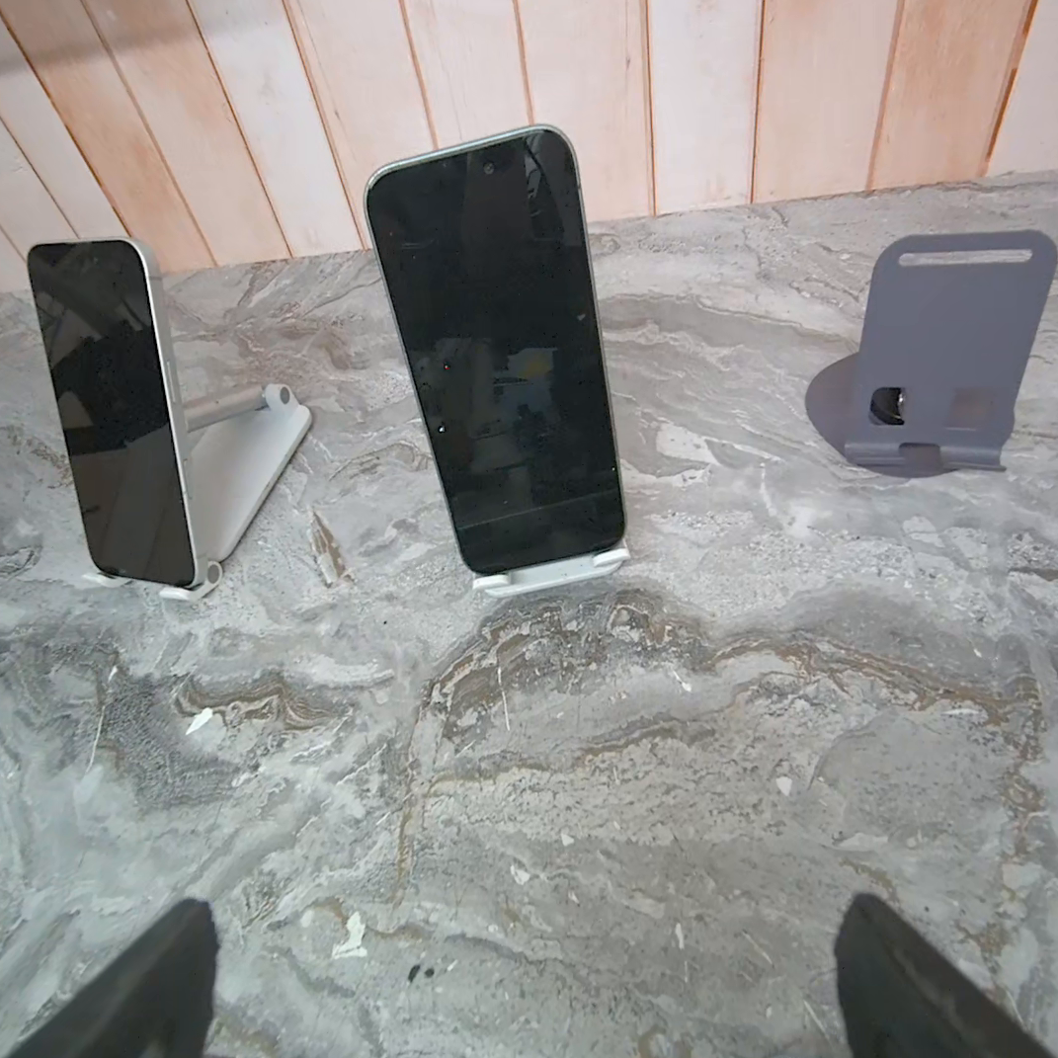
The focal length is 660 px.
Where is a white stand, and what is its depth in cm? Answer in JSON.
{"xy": [600, 564], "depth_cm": 27.7}
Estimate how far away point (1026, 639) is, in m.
0.240
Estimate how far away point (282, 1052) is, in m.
0.210
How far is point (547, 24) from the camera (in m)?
0.400
